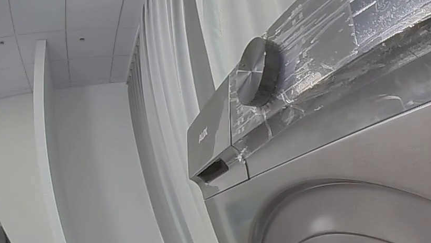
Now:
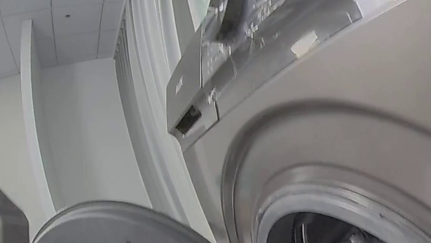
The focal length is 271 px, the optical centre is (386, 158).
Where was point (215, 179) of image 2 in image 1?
[240, 233]
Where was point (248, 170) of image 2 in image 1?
[278, 229]
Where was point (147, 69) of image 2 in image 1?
[160, 98]
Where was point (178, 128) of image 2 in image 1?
[201, 176]
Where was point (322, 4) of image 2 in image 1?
[371, 84]
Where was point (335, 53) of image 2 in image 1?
[380, 135]
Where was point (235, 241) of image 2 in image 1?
out of view
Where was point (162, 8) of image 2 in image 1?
[177, 40]
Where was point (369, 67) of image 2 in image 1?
[422, 156]
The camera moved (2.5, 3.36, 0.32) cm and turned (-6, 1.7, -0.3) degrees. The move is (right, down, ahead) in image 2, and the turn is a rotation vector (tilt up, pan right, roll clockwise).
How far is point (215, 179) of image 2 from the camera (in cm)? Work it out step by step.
Same point in image 1: (240, 233)
Lens distortion: too large to triangulate
Estimated depth ≈ 31.9 cm
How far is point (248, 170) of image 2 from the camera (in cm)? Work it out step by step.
Same point in image 1: (278, 229)
Lens distortion: too large to triangulate
Estimated depth ≈ 27.7 cm
